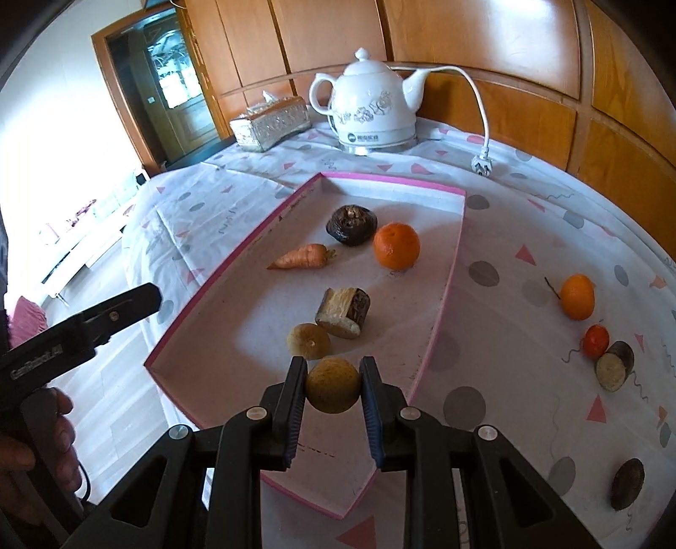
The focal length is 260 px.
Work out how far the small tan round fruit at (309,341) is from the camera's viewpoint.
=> Its depth is about 16.5 cm.
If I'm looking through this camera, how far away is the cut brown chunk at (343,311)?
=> 16.5 cm.
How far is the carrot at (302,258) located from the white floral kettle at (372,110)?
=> My estimate is 29.6 cm.
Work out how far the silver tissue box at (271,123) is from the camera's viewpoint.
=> Estimated at 49.9 cm.
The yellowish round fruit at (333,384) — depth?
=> I'd estimate 10.3 cm.
